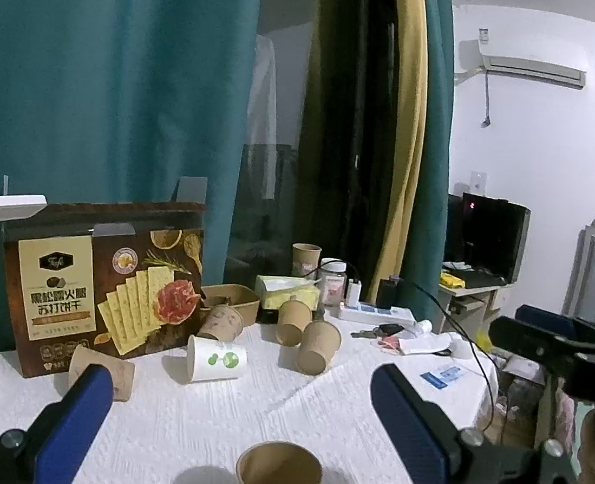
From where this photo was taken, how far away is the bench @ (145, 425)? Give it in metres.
0.337 m or so.

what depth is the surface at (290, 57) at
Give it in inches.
56.7 in or so.

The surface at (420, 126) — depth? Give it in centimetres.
Close to 113.5 cm.

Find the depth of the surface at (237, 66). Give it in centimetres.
It's 56.5 cm away.

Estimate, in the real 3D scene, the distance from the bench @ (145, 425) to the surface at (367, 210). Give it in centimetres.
About 114.7 cm, straight-line.

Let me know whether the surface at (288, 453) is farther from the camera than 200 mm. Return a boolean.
True

